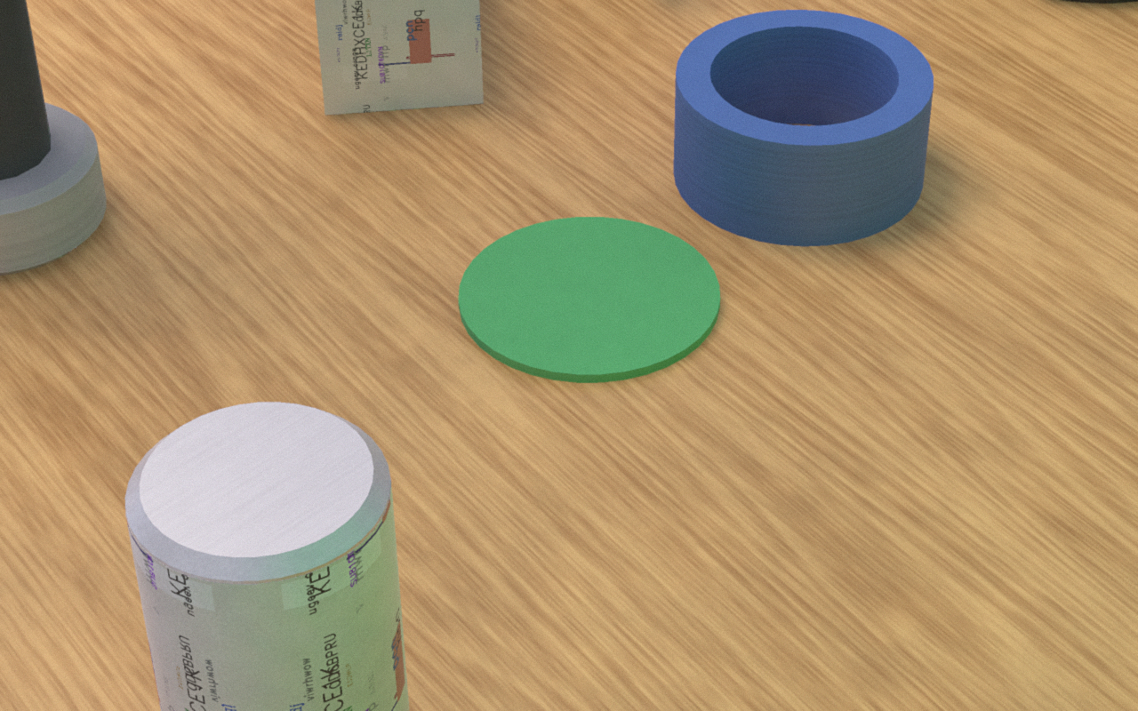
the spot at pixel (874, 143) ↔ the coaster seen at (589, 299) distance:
12.7 cm.
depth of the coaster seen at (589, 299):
87.3 cm.
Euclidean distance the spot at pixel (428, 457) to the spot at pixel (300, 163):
19.8 cm.
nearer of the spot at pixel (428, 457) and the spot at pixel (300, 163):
The spot at pixel (428, 457).
